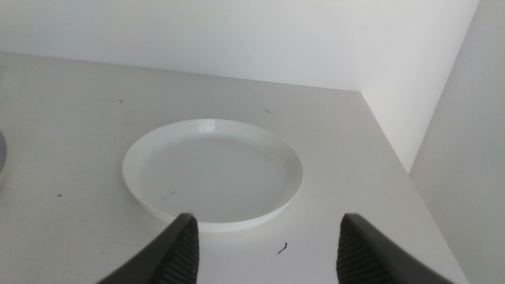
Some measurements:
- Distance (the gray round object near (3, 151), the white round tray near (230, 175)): 24.0 cm
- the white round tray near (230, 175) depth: 38.7 cm
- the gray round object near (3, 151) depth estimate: 37.7 cm
